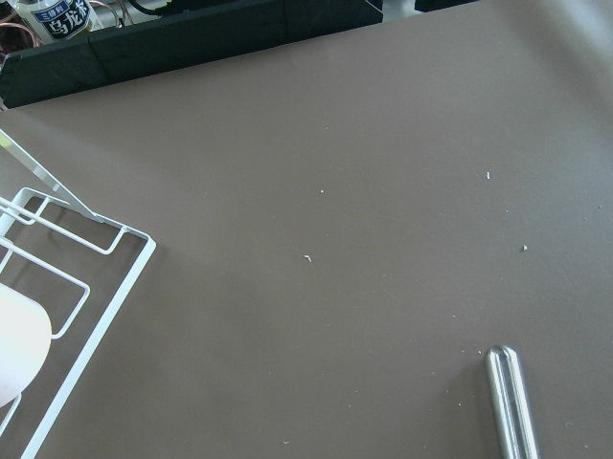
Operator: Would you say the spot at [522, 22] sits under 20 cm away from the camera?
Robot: nope
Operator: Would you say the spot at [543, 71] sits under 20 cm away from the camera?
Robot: nope
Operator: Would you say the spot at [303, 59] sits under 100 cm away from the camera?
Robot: yep
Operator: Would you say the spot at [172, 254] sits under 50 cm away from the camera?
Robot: yep
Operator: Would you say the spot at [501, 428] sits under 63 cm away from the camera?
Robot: yep
